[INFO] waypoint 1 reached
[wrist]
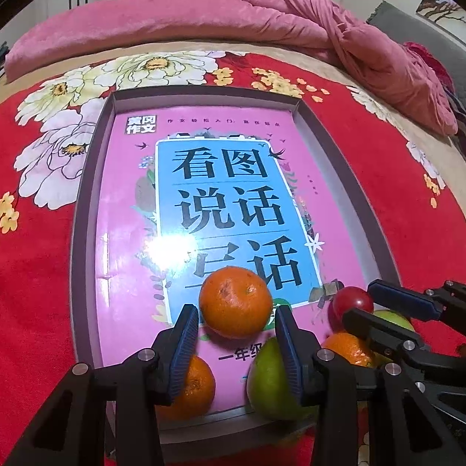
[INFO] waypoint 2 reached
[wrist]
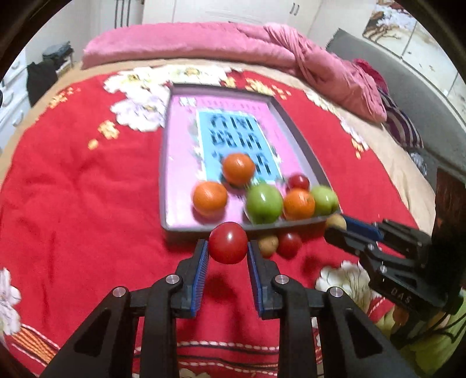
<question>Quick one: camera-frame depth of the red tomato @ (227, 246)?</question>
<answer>It's roughly 11.1 centimeters from the lens.</answer>
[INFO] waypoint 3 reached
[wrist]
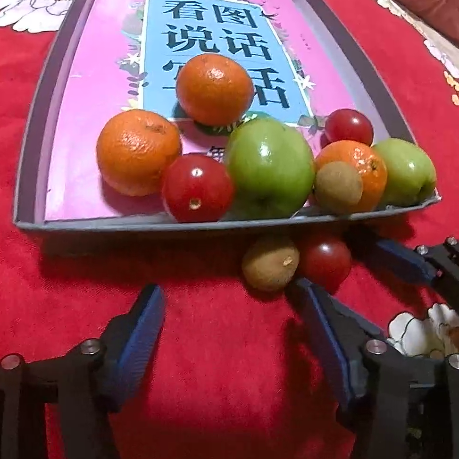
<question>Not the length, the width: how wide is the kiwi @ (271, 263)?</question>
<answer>About 2.4 centimeters across.</answer>
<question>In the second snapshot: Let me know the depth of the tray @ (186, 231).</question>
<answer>Approximately 15.5 centimeters.</answer>
